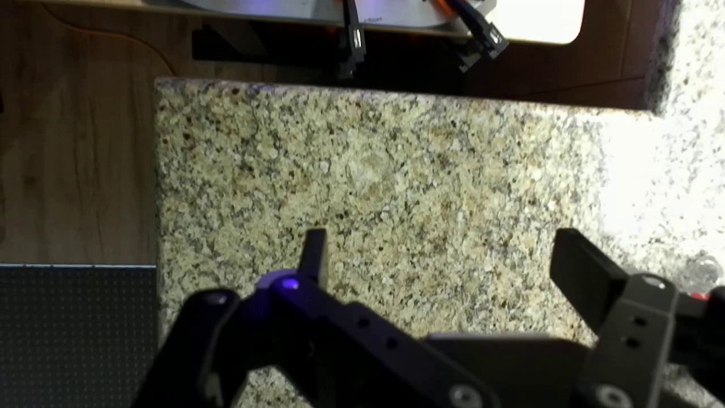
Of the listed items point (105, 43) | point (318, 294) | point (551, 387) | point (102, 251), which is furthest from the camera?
point (102, 251)

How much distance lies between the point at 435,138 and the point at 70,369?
1475 mm

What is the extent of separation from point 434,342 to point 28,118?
150.4cm

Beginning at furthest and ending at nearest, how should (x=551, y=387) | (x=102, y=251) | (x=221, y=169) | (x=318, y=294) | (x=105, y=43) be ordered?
1. (x=102, y=251)
2. (x=105, y=43)
3. (x=221, y=169)
4. (x=318, y=294)
5. (x=551, y=387)

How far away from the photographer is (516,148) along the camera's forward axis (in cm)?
47.9

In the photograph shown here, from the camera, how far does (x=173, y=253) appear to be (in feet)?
1.478

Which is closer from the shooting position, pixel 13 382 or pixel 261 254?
pixel 261 254

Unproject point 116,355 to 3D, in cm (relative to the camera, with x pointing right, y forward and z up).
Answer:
(-80.5, 135.0, -48.8)

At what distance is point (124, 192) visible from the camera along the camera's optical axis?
126.8 centimetres

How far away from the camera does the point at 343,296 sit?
484 millimetres

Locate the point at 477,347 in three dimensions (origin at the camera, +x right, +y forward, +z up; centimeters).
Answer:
(2.5, 9.3, -3.2)

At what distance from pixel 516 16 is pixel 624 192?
9.96 inches

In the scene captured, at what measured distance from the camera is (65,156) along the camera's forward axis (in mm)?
1228

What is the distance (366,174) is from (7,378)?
153.4 cm

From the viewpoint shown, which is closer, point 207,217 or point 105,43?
point 207,217

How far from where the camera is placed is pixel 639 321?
9.2 centimetres

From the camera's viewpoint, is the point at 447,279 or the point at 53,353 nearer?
the point at 447,279

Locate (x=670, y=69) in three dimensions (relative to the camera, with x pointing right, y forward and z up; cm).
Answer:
(36.0, 49.0, 16.0)

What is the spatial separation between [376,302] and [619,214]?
1.042 feet

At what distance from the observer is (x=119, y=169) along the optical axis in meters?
1.254

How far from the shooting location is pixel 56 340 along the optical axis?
4.324ft

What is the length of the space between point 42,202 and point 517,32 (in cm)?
137.9

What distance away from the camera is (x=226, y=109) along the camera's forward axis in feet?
1.419
